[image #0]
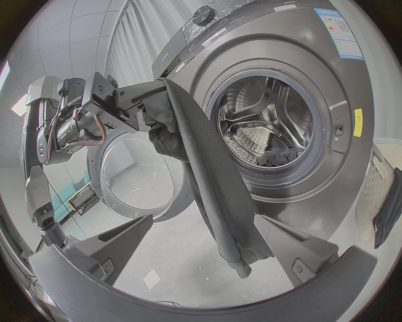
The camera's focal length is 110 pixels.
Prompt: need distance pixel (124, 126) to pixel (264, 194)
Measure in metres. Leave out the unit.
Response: 0.415

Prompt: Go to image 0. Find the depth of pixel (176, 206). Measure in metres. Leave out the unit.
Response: 0.408

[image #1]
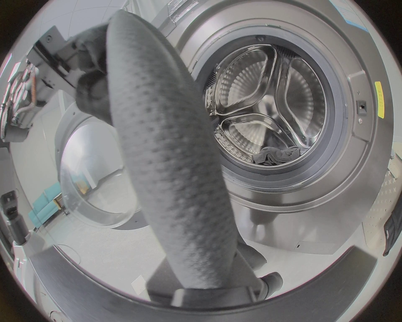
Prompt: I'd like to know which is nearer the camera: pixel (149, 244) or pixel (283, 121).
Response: pixel (283, 121)

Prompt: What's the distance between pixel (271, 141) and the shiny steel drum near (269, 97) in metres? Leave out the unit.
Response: 0.202

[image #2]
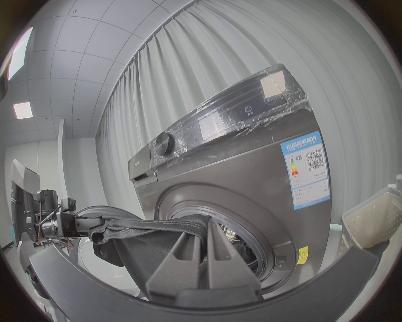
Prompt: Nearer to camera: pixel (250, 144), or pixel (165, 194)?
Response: pixel (250, 144)

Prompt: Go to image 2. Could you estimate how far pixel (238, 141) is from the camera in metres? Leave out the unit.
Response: 0.171

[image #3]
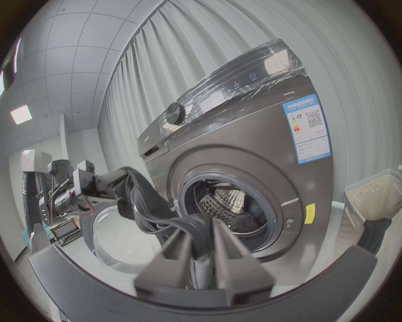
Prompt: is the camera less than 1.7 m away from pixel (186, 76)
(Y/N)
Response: Y

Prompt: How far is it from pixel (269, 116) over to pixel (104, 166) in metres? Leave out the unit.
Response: 3.996

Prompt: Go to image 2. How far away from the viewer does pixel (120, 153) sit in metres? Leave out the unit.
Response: 1.530

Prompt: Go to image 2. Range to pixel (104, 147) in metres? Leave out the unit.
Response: 2.158

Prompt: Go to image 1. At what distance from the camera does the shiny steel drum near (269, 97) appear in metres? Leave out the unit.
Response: 0.335

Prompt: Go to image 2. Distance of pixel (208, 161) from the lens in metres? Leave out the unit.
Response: 0.206

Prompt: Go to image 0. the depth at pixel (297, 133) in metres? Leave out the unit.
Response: 0.385

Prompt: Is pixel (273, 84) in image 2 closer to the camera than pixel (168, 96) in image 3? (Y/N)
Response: Y

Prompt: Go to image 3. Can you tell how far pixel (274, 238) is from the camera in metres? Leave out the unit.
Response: 0.219

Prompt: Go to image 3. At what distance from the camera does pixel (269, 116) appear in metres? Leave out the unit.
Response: 0.163

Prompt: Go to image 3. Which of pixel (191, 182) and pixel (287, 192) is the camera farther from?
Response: pixel (191, 182)

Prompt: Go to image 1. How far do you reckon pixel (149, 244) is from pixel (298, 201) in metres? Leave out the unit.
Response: 0.684

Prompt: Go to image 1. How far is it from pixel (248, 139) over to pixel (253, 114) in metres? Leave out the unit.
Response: 0.136

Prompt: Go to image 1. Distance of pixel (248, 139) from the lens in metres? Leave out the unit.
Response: 0.515

